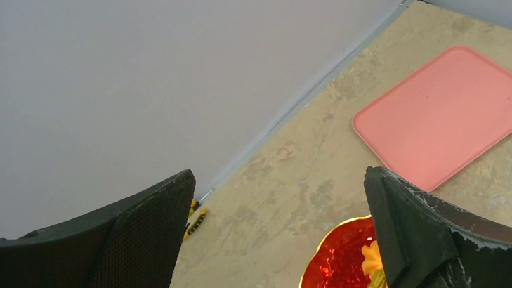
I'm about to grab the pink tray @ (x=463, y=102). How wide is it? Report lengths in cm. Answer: Around 30.7 centimetres, I'd say.
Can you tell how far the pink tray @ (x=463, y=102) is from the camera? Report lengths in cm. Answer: 58.9 centimetres, roughly.
